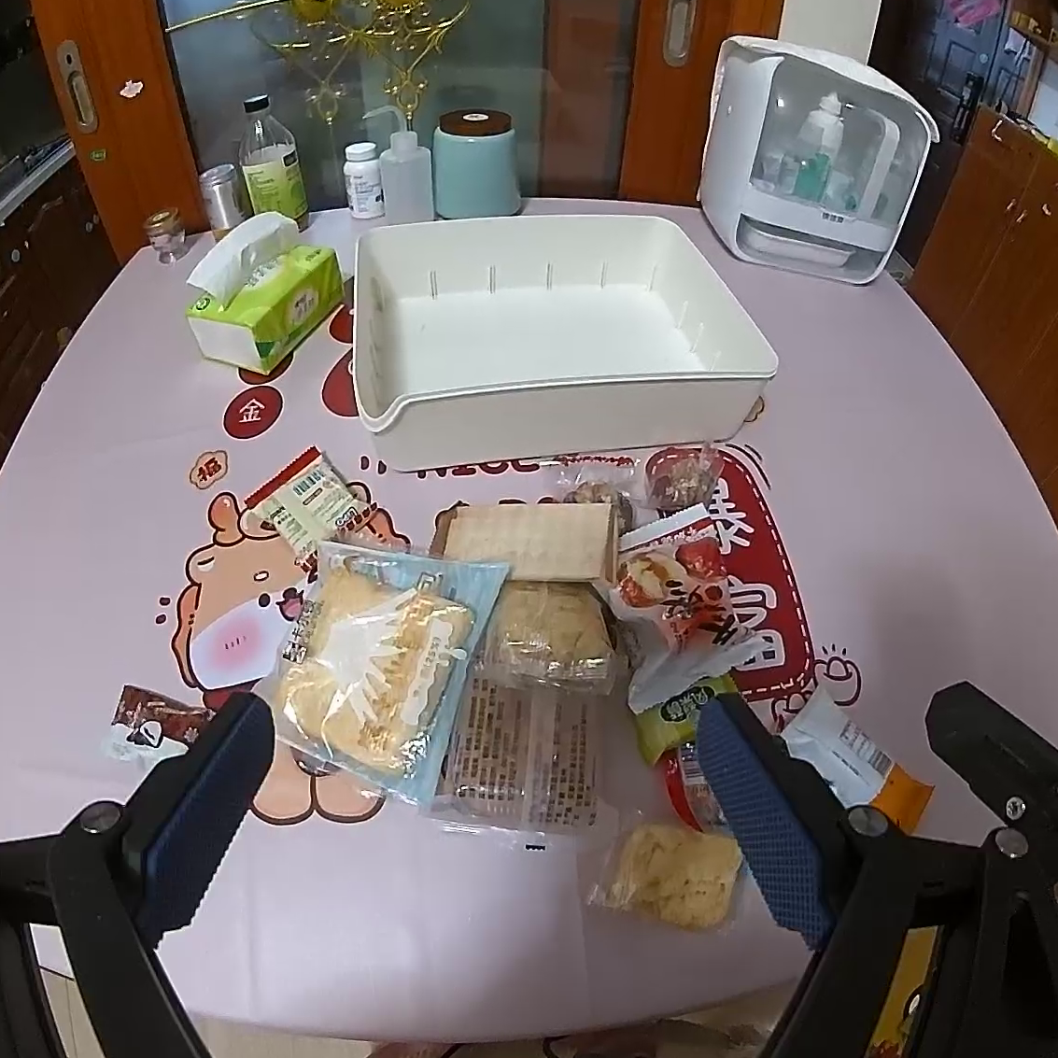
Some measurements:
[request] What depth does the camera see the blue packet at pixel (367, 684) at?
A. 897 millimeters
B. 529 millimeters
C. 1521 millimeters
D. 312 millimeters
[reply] D.
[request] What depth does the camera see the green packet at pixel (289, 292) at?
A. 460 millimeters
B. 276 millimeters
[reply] A.
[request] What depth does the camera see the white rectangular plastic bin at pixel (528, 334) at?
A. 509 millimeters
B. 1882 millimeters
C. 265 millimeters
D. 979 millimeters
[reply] A.
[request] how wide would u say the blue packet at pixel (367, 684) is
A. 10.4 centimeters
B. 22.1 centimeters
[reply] A.
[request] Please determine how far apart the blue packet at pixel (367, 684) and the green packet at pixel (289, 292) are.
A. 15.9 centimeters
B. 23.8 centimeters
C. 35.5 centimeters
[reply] C.
